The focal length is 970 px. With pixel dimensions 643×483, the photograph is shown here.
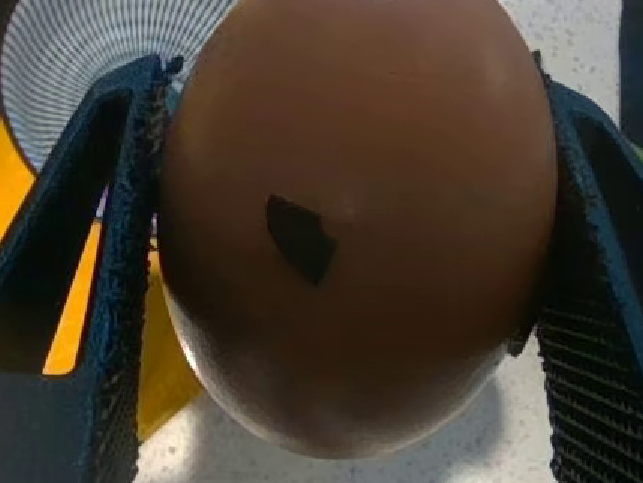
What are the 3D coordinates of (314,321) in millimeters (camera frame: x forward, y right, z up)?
(93, -1, -7)

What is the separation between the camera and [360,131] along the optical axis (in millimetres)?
91

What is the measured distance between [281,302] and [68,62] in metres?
0.288

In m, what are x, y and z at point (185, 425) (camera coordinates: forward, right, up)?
(0.380, -0.054, -0.070)

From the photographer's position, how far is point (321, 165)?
90mm

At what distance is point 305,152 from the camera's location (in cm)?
9.0

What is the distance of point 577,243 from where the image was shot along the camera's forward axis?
96 mm

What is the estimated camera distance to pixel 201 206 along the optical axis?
94 millimetres

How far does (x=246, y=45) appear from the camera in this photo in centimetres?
9.5

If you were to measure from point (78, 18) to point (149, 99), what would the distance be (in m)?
0.268

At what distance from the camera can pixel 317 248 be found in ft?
0.299

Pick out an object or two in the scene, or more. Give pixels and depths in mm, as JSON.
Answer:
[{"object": "bowl", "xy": [104, 11], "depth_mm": 363}, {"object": "egg", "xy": [358, 189], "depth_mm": 90}]

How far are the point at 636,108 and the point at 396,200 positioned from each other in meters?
0.395

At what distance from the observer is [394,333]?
0.309 ft
